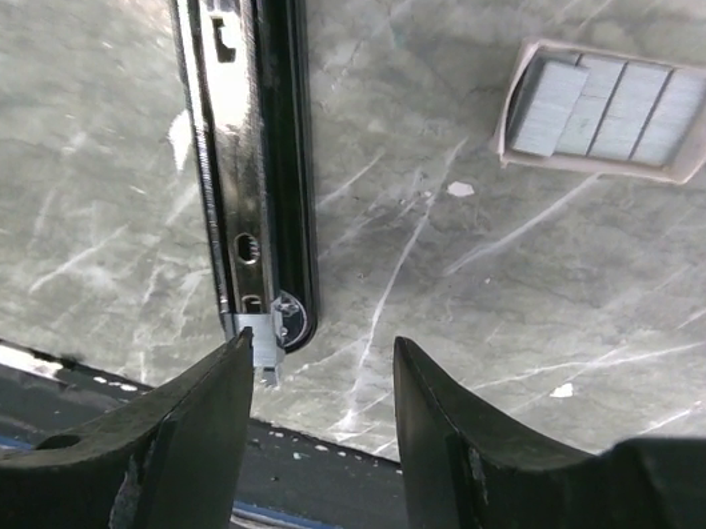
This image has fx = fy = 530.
Taking depth into account, what's the distance between the spot at pixel 535,437 and the spot at pixel 251,168? Round it. Spell it out. -> Ten centimetres.
Please identify which of the spot at pixel 46,436 and the spot at pixel 179,420 is nearest the camera. -> The spot at pixel 179,420.
How do the spot at pixel 535,437 and the spot at pixel 251,168 compare, which is closer to the camera? -> The spot at pixel 535,437.
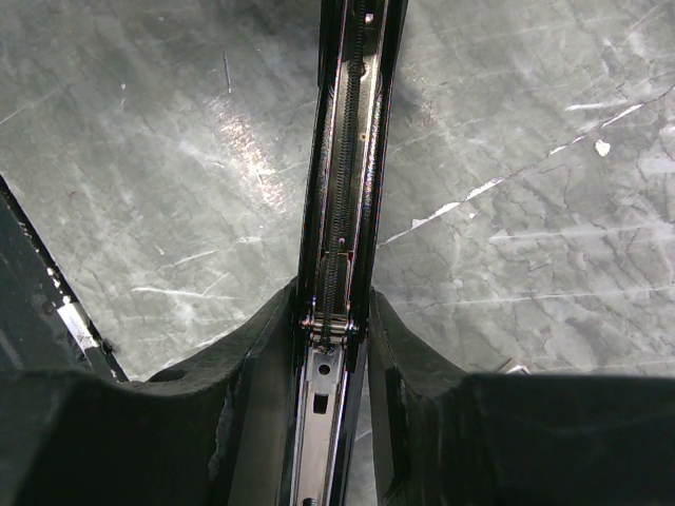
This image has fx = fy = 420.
Taking depth into account, what's the distance between the spot at pixel 154,234 and the spot at pixel 103,280? Round it. Spell it out. -> Four centimetres.
Please identify which of the spot at pixel 394,373 and the spot at pixel 550,345 is nearest the camera. -> The spot at pixel 394,373.
How do the spot at pixel 349,307 and the spot at pixel 103,280 compare, which is closer to the camera? -> The spot at pixel 349,307.
